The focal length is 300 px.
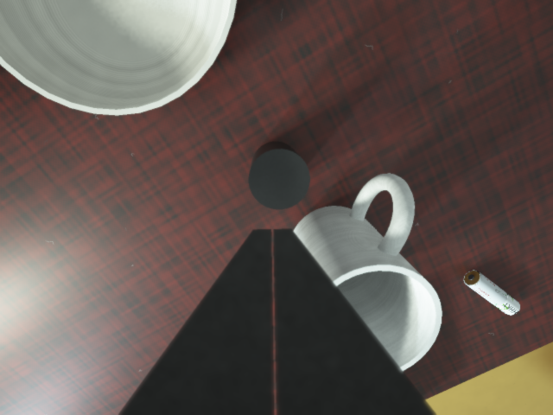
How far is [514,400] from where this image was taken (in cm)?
149.9

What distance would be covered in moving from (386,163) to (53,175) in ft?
0.784

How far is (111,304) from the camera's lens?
0.241m

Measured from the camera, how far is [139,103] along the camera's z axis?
17.2 cm

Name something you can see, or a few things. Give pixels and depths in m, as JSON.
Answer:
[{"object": "mug", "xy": [377, 292], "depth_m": 0.206}, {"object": "battery", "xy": [492, 292], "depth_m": 0.238}, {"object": "cylinder", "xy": [278, 175], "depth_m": 0.165}]

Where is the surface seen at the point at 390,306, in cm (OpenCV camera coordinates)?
(7.2, 6.3, 18.8)

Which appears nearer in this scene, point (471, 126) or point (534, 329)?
point (471, 126)

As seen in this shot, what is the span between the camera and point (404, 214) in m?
0.144

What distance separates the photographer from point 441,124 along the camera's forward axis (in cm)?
21.1

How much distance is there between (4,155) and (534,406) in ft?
7.434

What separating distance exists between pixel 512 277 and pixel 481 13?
20.6 cm

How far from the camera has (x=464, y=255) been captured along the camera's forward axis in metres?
0.243

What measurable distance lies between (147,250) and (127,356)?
0.345 feet

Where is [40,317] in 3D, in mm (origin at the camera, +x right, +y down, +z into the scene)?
(-193, 90, 242)

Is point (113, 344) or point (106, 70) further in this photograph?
point (113, 344)

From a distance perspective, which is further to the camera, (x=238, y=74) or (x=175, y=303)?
(x=175, y=303)

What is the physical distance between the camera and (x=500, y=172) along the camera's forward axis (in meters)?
0.223

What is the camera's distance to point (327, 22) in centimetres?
18.8
